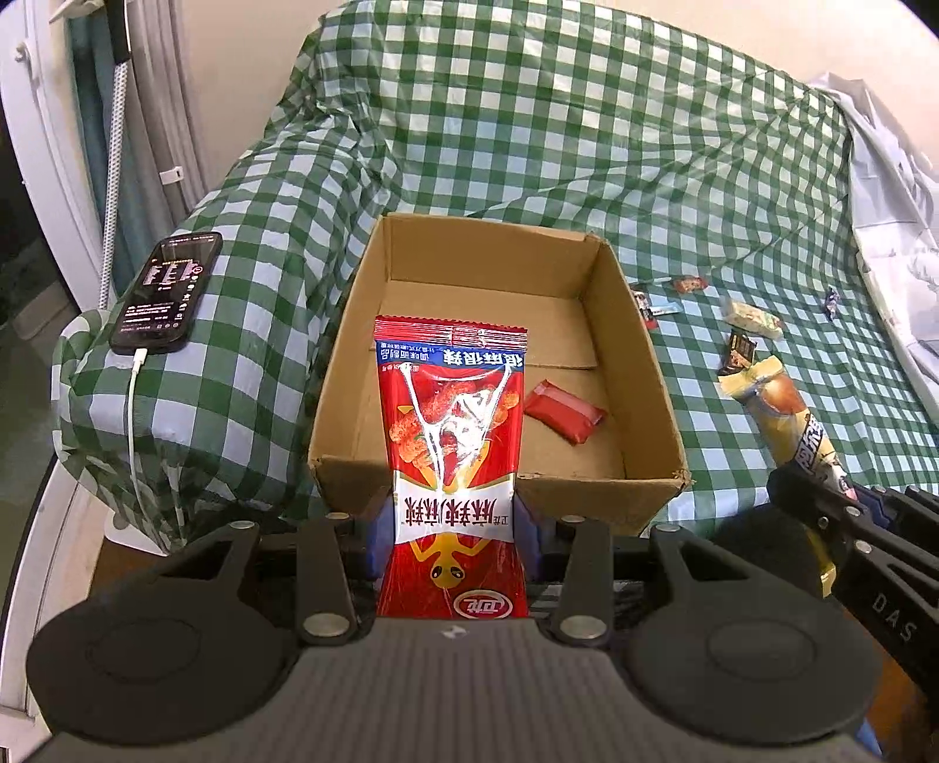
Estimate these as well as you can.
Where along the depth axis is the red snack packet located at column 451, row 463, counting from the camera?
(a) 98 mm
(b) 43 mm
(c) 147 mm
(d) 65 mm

(c)

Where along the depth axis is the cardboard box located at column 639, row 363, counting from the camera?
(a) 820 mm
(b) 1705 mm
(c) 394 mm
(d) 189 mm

(c)

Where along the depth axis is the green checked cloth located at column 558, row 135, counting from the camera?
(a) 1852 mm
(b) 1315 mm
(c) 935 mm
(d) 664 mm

(d)

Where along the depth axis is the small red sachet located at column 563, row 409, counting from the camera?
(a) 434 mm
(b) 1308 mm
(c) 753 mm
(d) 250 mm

(a)

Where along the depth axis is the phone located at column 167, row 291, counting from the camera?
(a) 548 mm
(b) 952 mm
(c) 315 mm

(c)

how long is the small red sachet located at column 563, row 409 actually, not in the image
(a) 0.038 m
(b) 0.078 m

(b)

